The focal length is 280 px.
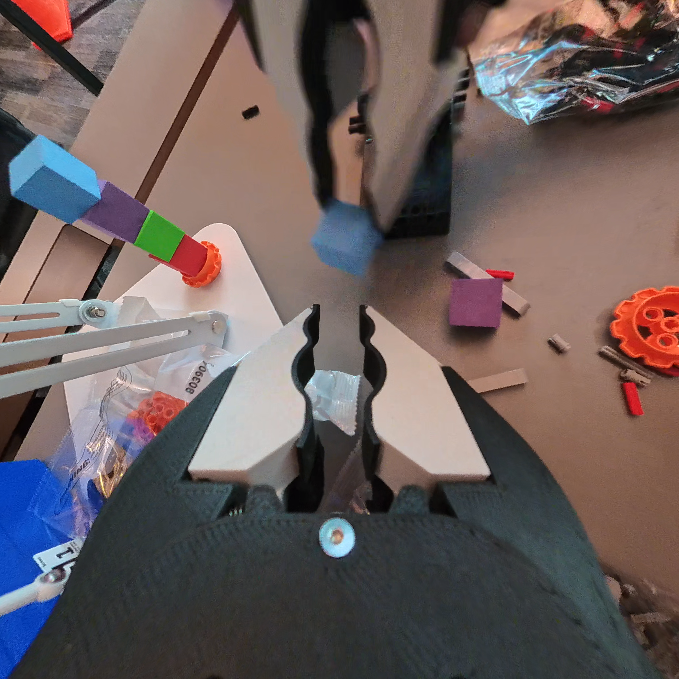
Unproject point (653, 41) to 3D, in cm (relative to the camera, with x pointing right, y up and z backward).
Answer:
(17.9, 17.0, -16.3)

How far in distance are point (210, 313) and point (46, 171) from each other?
10.1 cm

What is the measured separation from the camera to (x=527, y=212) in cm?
17.6

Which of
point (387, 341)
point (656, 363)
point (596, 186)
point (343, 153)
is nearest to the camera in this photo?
point (387, 341)

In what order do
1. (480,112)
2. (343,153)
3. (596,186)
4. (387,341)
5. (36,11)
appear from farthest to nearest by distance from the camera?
1. (36,11)
2. (343,153)
3. (480,112)
4. (596,186)
5. (387,341)

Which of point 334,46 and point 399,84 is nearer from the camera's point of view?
point 399,84

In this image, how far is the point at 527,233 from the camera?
0.174m

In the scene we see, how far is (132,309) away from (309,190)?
159mm

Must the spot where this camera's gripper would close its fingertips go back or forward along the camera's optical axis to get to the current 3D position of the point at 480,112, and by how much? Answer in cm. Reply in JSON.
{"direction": "forward", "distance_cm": 4.5}

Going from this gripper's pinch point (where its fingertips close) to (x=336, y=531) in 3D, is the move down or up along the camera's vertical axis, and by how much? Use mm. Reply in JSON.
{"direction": "down", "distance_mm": 50}

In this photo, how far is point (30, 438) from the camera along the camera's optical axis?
0.932 ft

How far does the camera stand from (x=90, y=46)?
6.141 ft

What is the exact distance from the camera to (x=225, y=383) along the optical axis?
8.7 cm

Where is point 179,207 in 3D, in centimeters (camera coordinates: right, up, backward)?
(-15.4, 12.8, -27.5)

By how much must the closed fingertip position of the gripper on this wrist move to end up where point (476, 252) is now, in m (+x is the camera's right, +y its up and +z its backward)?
(0.087, 0.040, -0.030)

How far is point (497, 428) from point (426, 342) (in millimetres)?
112

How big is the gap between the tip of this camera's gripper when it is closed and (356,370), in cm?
5.6

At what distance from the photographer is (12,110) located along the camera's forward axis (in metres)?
2.074

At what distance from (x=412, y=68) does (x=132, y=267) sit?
30.0 cm

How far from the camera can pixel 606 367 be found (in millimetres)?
150

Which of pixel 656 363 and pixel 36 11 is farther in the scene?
pixel 36 11

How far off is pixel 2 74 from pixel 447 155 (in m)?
3.932

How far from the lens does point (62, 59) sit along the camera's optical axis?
122.5 cm

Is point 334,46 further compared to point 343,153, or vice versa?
point 343,153

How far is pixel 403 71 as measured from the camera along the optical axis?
0.091m

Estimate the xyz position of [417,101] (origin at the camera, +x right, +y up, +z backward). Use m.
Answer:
(0.026, 0.079, -0.094)

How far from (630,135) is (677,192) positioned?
43 mm
